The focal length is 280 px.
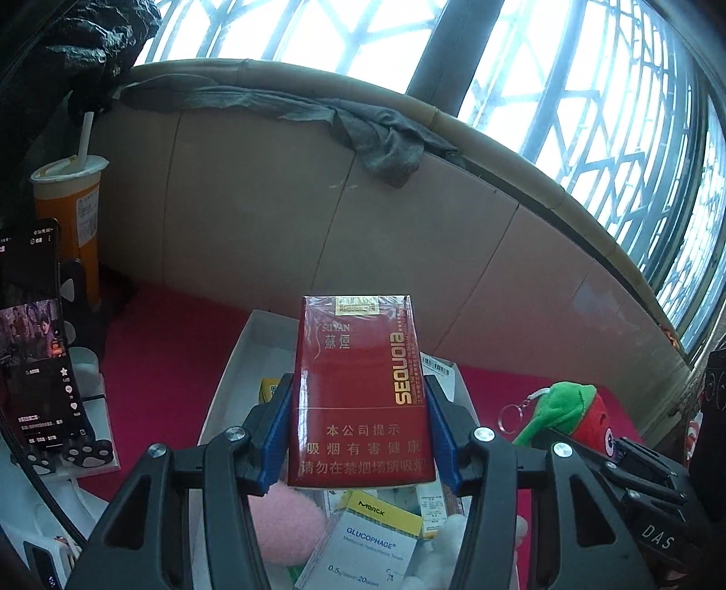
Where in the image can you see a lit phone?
[31,344]

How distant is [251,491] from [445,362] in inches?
12.05

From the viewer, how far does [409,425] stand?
0.096 metres

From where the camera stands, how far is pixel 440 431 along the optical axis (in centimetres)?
8.5

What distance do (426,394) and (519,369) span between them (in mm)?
438

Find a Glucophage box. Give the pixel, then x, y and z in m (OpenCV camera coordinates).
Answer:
[372,539], at (0.008, 0.142, 0.128)

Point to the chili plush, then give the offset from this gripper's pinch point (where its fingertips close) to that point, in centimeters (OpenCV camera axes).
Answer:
[586, 417], offset (11.9, 2.3, -2.8)

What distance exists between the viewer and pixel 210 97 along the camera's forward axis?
0.187 meters

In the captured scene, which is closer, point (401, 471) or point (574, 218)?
point (401, 471)

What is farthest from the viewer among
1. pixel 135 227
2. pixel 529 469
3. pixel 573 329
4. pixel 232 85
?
pixel 573 329

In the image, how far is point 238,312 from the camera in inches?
12.81

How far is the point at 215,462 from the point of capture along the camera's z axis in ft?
0.207

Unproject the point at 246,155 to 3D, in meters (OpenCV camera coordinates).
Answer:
(-0.114, -0.153, 0.235)

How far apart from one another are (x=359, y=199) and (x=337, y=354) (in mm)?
207

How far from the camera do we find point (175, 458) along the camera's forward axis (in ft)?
0.215

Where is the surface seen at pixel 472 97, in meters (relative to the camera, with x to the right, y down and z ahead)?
(0.209, -0.391, 0.381)

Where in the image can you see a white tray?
(227, 376)

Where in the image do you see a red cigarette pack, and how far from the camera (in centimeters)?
[357, 362], 11.0 centimeters

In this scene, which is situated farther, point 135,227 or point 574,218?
point 574,218

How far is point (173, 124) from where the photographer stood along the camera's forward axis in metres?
0.199

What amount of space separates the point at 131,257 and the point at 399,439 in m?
0.382

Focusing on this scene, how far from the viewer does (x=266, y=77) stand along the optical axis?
0.201m
